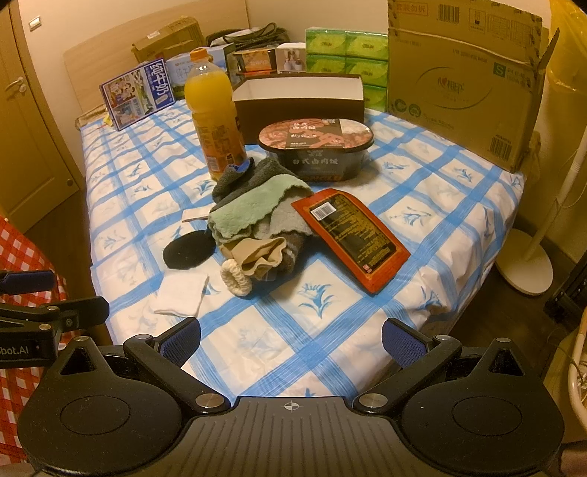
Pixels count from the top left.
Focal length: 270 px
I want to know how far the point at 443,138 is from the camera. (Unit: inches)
24.6 inches
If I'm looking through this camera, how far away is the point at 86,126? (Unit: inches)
43.6 inches
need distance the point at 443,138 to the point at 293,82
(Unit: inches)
17.8 inches
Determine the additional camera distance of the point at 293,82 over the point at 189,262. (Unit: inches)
12.9 inches
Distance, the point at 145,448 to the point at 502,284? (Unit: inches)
45.6 inches
